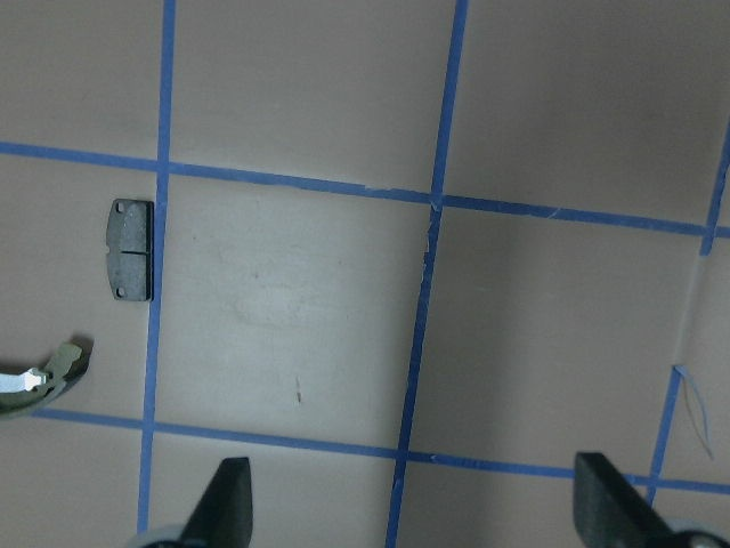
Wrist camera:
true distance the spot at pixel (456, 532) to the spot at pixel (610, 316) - 10.0 in
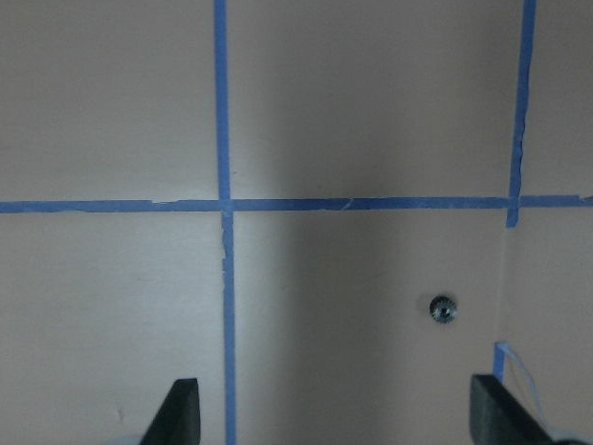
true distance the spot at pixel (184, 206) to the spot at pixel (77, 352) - 6.7 in
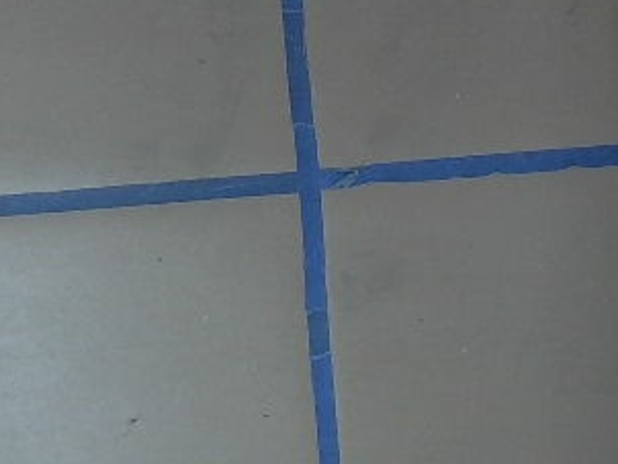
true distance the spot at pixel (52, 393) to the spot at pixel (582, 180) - 10.7 in
